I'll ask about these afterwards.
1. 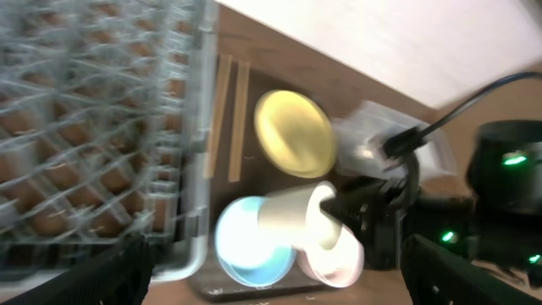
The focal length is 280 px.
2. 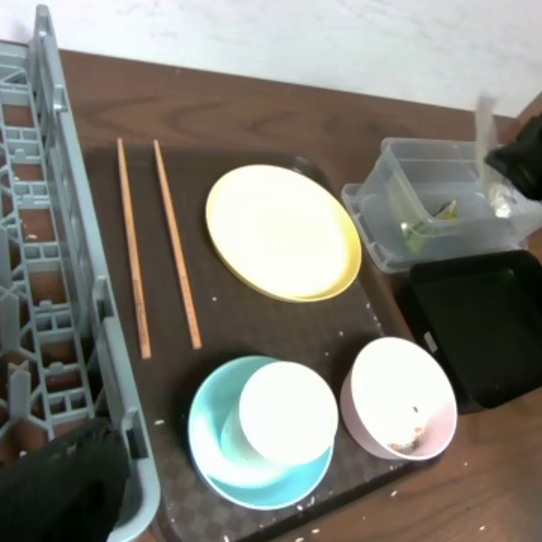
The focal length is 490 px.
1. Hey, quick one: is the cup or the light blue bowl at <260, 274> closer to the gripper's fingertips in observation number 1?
The cup.
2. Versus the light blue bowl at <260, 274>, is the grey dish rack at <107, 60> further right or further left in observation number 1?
Left.
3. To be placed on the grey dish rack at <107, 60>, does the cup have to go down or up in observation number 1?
Up.
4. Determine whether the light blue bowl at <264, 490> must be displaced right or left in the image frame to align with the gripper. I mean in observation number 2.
Right.
